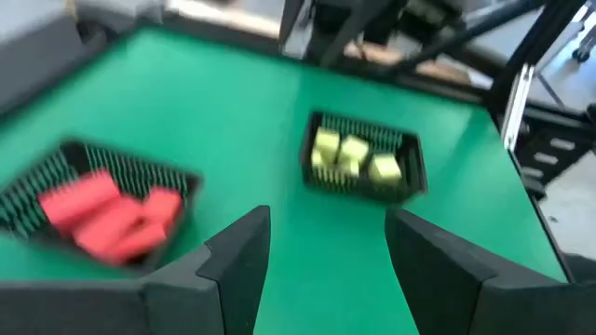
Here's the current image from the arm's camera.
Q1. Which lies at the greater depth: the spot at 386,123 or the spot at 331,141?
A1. The spot at 386,123

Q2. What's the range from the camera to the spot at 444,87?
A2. 0.633m

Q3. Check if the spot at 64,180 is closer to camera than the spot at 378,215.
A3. Yes

